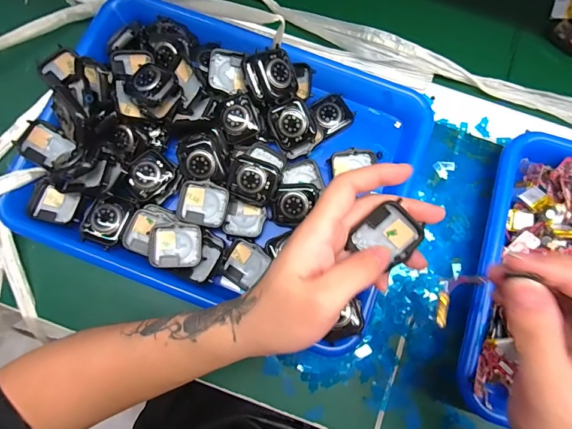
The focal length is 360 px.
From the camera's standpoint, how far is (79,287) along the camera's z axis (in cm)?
34.6

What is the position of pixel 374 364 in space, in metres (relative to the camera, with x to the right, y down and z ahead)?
(0.077, 0.131, 0.316)

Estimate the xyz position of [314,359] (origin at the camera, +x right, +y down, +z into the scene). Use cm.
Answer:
(2.5, 12.6, 31.6)

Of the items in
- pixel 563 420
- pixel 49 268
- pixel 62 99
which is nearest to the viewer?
pixel 563 420

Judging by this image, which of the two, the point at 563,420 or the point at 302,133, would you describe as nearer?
the point at 563,420

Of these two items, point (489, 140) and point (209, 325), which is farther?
point (489, 140)

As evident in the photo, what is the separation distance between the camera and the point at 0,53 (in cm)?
34.8

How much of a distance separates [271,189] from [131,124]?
0.444ft

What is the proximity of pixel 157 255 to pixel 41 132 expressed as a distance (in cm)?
15.2

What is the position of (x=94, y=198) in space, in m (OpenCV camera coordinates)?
(-0.167, -0.014, 0.315)

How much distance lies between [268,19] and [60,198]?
0.24 metres

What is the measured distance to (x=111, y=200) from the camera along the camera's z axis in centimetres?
31.6

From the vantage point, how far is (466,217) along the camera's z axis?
1.133 ft

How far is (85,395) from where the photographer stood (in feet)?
0.82

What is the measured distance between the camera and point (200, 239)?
310 millimetres

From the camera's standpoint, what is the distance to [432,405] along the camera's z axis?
0.31 meters

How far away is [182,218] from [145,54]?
0.495 feet

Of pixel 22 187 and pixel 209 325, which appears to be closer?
pixel 209 325

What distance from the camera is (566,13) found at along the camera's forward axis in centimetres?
37.3

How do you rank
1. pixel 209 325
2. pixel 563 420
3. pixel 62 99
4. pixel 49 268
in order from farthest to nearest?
pixel 49 268 > pixel 62 99 > pixel 209 325 > pixel 563 420

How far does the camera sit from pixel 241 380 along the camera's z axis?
31.0cm

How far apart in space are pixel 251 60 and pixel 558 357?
0.30 m

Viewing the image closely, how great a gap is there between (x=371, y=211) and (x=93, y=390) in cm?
22.7
